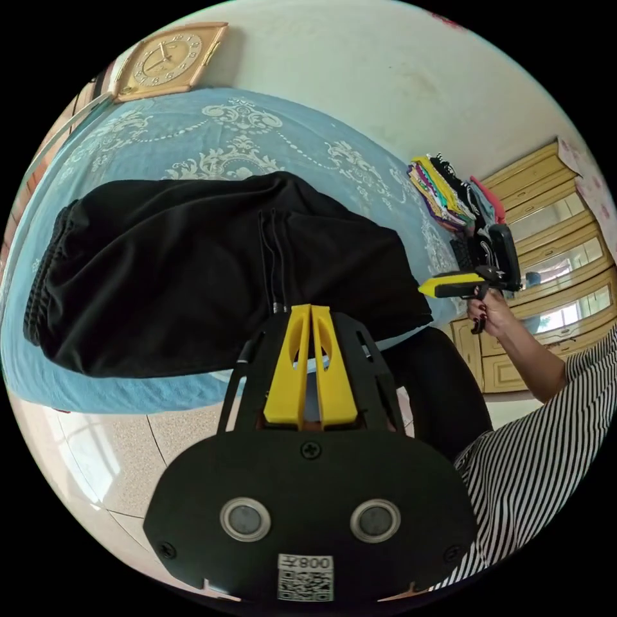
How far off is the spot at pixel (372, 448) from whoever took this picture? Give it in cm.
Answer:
4.6
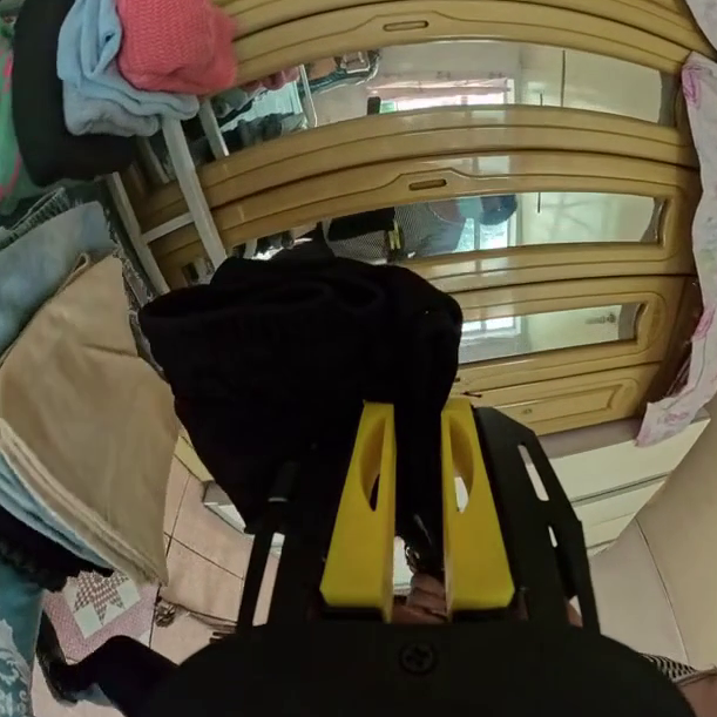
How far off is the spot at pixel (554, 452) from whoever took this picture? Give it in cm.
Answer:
125.5
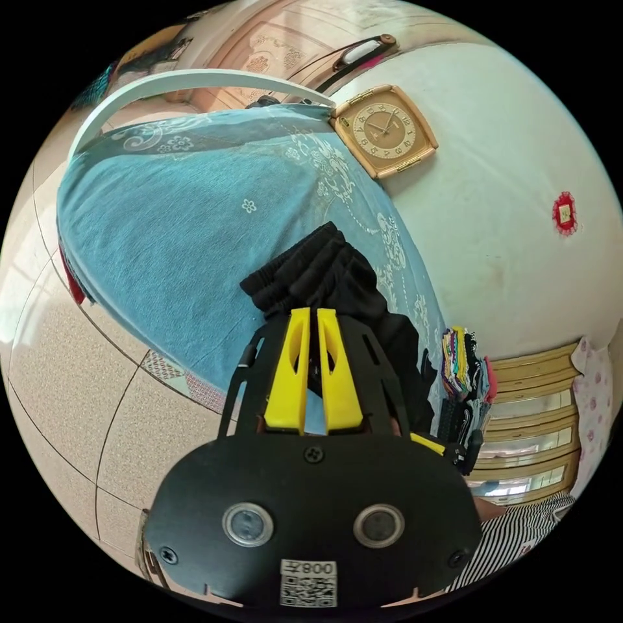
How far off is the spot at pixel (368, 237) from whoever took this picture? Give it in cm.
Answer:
50.0
